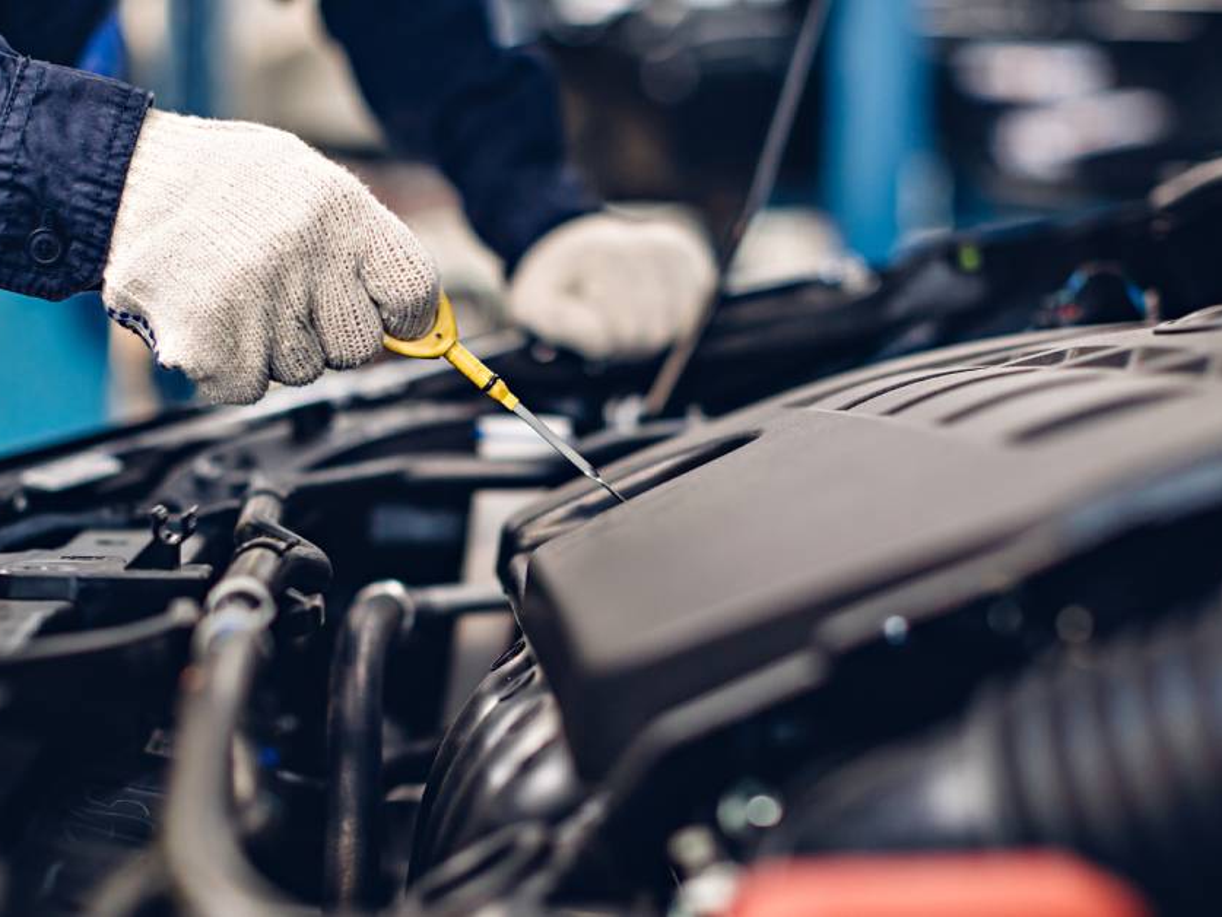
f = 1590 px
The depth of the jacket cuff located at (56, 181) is 62.4 centimeters.
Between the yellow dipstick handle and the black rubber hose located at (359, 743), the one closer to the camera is the black rubber hose.
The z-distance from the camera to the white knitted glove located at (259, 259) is 62.2 centimeters.
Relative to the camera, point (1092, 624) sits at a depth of 42.3 centimeters.
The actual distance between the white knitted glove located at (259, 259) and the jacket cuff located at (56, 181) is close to 8.5 centimeters.
